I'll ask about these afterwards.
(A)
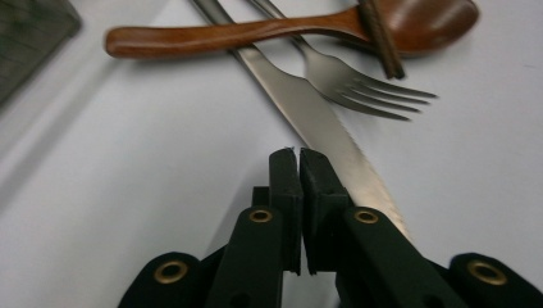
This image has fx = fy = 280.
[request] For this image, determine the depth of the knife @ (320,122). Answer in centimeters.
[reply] 12.7
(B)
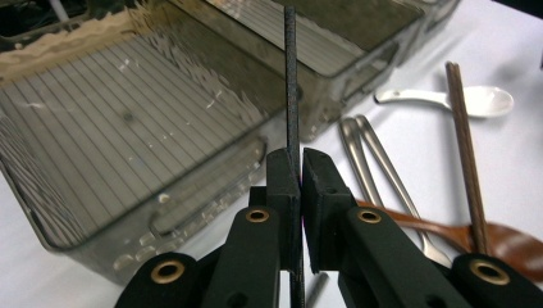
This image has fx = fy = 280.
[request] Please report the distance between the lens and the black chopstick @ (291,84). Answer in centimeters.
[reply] 12.3
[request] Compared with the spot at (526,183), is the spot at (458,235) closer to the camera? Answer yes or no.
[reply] yes
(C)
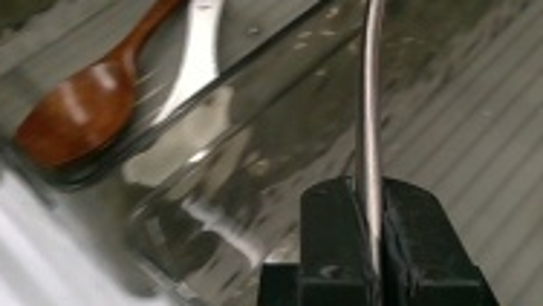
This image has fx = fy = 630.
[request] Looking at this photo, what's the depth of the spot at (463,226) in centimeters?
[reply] 23.7
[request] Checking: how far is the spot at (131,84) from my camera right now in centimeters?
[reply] 28.2
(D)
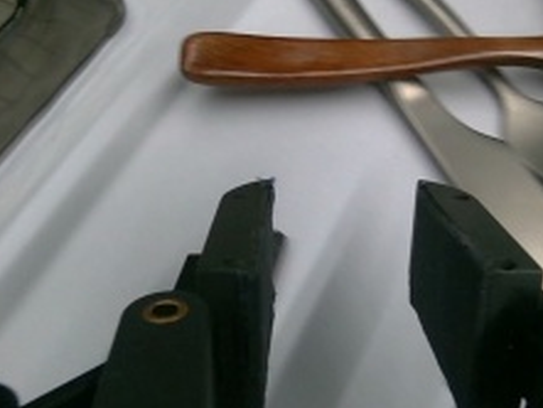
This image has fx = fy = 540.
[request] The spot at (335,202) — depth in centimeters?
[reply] 15.0
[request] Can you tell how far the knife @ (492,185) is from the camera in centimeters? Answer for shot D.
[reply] 14.3
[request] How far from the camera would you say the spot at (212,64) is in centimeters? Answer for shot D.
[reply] 15.2
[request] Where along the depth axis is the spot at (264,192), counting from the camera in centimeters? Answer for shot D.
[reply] 10.0
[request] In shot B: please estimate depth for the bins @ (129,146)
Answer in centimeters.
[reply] 23.5
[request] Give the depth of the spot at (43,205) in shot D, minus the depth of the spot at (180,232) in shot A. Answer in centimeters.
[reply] 4.2
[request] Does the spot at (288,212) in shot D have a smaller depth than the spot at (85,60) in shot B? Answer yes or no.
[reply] yes
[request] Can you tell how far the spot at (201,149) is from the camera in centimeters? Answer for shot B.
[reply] 23.8
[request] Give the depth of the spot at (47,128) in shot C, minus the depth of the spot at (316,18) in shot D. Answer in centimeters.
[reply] 8.7
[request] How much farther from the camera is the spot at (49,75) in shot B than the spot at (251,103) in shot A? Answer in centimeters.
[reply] 13.9
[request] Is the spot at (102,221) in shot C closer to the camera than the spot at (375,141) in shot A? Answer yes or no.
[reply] no
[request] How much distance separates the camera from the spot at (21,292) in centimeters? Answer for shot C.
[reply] 24.0
